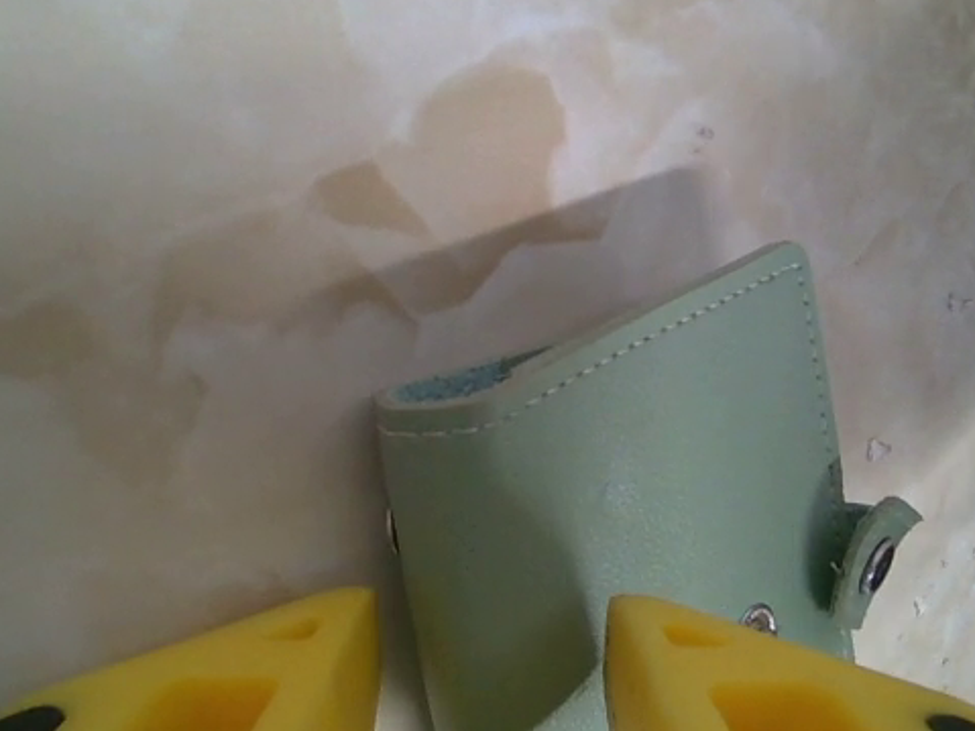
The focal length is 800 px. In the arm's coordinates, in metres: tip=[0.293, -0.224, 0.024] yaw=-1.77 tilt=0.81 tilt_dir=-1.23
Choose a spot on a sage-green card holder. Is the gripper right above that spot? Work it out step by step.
Sage-green card holder: at (652, 455)
Spot straight below the gripper: (494, 631)
Error right in the picture: about 0.021 m
Error up in the picture: about 0.019 m
Picture right, in the arm's axes = (cos(yaw), sin(yaw)) = (cos(-1.77), sin(-1.77)) = (-0.198, -0.980)
Picture up, in the arm's axes = (-sin(yaw), cos(yaw)) = (0.980, -0.198)
Move = error right * picture right + error up * picture up = 0.021 * (-0.198, -0.980) + 0.019 * (0.980, -0.198) = (0.014, -0.024) m
Target = tip + move = (0.293, -0.224) + (0.014, -0.024) = (0.307, -0.248) m
Distance to move = sqrt(0.014^2 + (-0.024)^2) = 0.028 m
Lined up (within 0.02 m)? 0.028 >= 0.02, so no
